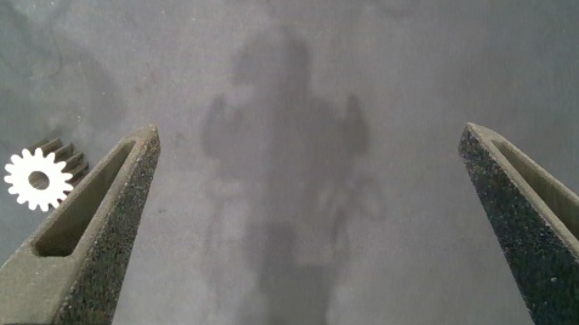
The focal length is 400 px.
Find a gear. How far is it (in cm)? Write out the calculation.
Location: (47, 171)
Edges: (17, 201), (65, 145)
Size in pixels = √((65 − 17)² + (201 − 145)²) = 74 px
Physical size ≈ 5.5 cm
Distance = focal length × physical size / size in pixels = 400 × 5.5 / 74 = 29.7 cm
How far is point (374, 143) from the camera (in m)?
0.33
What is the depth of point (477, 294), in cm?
36.8
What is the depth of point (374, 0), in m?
0.29
